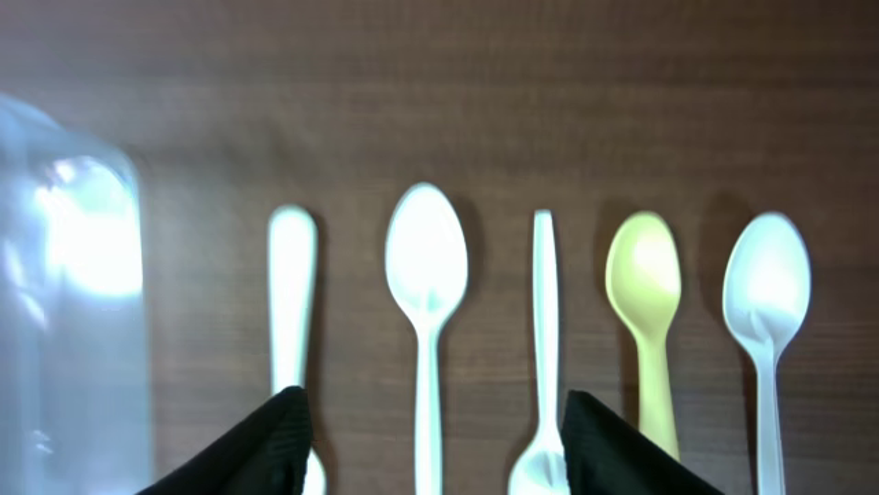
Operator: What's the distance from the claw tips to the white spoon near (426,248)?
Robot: The straight-line distance between the gripper tips and the white spoon near (426,248) is 0.122 m.
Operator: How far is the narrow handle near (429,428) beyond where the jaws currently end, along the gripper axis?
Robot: The along-axis distance from the fingertips to the narrow handle near (429,428) works out to 0.086 m.
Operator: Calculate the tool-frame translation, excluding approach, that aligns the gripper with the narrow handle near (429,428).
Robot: The in-plane displacement from the gripper axis to the narrow handle near (429,428) amounts to 0.003 m to the left and 0.097 m down.
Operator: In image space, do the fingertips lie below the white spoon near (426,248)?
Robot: Yes.
